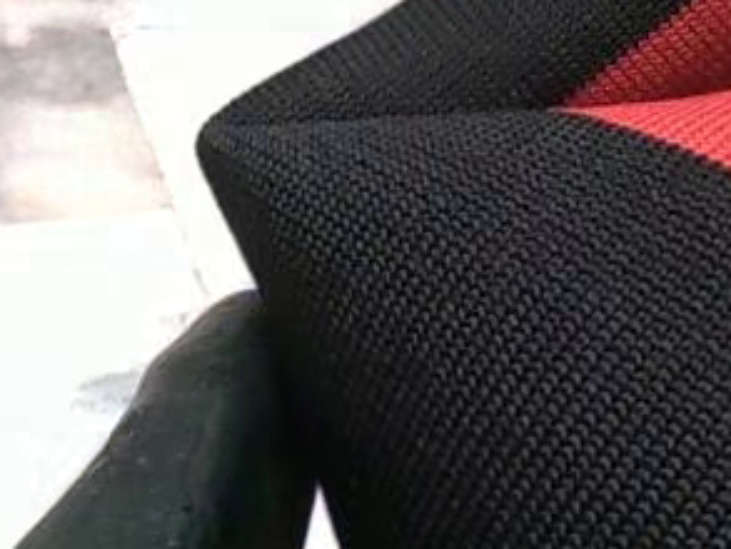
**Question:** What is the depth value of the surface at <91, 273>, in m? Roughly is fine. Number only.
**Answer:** 0.90

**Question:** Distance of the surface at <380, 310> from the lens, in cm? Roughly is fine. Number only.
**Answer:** 7

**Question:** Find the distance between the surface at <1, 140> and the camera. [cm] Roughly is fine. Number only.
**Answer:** 97

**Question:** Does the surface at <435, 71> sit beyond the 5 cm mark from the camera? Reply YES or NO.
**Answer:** YES

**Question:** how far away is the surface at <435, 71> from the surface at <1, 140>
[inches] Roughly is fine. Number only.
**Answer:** 37

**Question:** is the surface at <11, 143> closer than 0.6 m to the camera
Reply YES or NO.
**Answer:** NO

